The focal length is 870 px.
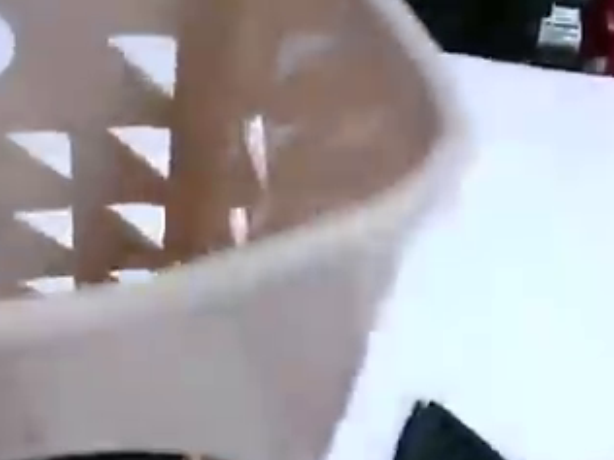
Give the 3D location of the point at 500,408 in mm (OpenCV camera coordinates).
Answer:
(54, 50, 246)

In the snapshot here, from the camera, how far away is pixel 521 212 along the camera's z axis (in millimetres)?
303

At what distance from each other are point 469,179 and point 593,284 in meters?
0.055

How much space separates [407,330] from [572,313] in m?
0.053

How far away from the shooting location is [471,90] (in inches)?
13.61

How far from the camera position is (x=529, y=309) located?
27.3 cm

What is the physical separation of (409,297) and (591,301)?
0.058 m

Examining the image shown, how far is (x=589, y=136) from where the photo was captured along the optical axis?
33.6 centimetres

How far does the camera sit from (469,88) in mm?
346

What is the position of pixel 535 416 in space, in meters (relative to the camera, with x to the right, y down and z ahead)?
(0.063, 0.052, 0.246)

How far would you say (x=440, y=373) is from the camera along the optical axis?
9.89 inches

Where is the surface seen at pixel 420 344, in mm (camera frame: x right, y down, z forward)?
(33, 34, 257)

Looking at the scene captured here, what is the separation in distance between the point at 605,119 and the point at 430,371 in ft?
0.476

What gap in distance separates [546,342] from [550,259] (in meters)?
0.035

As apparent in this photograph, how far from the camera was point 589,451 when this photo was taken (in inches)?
9.48

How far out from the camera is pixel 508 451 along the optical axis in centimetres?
23.7

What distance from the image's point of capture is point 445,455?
0.121 metres
